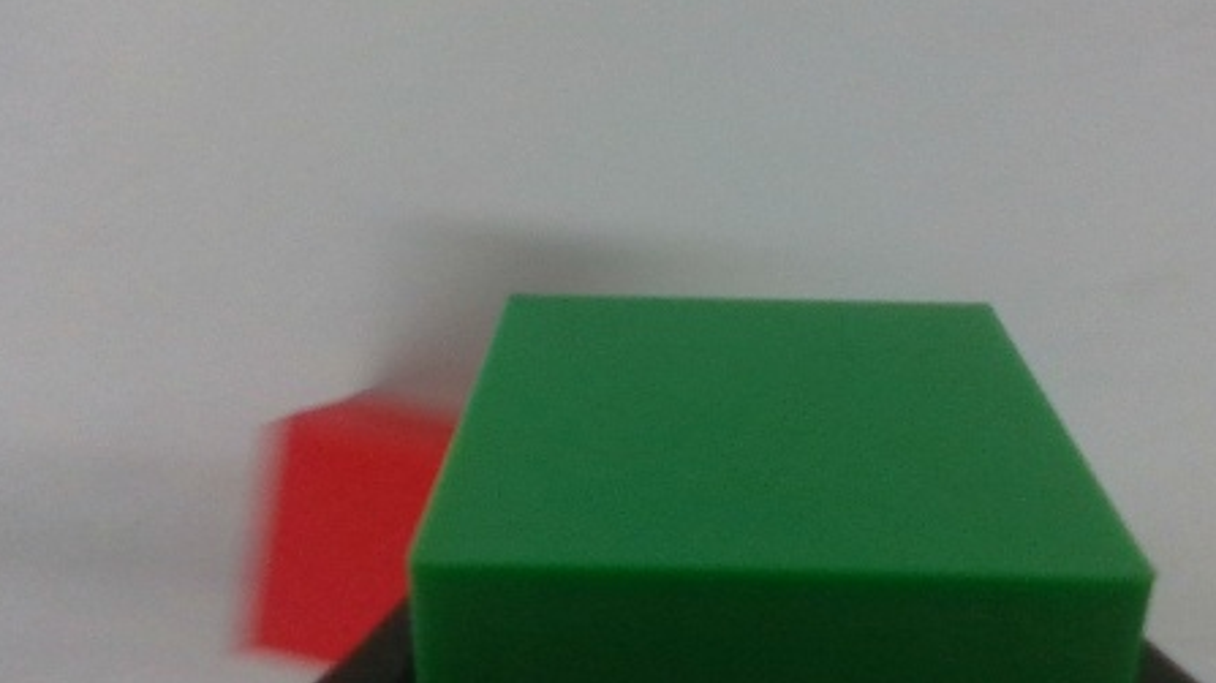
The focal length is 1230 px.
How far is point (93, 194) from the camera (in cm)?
30.1
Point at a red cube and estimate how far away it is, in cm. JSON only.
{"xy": [341, 534], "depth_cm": 24.7}
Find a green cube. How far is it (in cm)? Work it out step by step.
Pixel: (776, 570)
Edges: (412, 567), (1149, 567)
Size in the image = 1149 − 412 = 737 px
True size ≈ 5.6 cm
Distance from the camera = focal length × true size / size in the image = 1230 × 5.6 / 737 = 9.3 cm
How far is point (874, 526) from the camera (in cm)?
9.8
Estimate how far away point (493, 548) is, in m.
0.093
